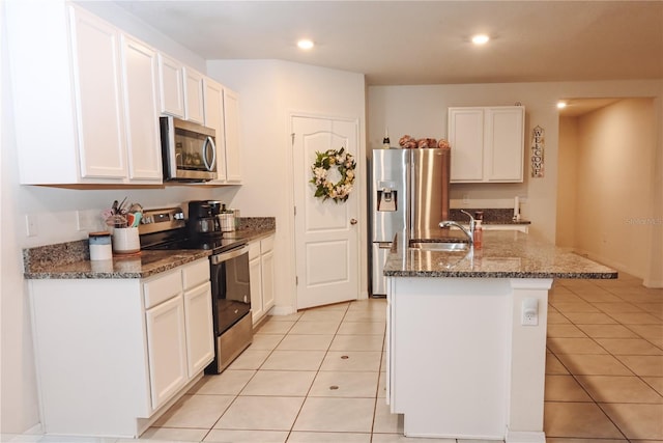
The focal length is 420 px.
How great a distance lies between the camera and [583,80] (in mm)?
5016

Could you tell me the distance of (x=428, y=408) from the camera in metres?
2.11

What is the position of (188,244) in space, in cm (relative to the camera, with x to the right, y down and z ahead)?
(-106, 17, 314)

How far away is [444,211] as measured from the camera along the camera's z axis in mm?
4586

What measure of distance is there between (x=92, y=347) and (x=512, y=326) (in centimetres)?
205

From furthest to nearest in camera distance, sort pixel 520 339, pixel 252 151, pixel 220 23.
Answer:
pixel 252 151, pixel 220 23, pixel 520 339

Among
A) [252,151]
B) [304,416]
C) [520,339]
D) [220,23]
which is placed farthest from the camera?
[252,151]

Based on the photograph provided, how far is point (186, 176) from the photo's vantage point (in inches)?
114

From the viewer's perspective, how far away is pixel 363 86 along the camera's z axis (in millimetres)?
4566

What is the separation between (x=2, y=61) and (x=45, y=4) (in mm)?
341

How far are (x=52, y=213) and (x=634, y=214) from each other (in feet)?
20.8

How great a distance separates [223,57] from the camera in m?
3.97

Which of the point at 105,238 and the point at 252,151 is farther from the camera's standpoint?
the point at 252,151

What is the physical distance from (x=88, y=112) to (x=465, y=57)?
3316 mm

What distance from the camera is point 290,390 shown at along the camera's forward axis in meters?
2.65

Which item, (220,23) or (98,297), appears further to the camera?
(220,23)

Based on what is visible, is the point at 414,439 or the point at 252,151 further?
the point at 252,151

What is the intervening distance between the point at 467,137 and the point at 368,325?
249 cm

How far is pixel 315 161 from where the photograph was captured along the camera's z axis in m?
4.30

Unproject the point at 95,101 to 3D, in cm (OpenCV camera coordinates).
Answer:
(-120, -61, 216)

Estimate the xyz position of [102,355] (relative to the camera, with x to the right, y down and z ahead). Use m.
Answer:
(-1.15, 0.67, 2.13)

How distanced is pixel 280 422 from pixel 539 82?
4790mm

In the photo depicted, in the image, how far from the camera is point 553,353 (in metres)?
3.17
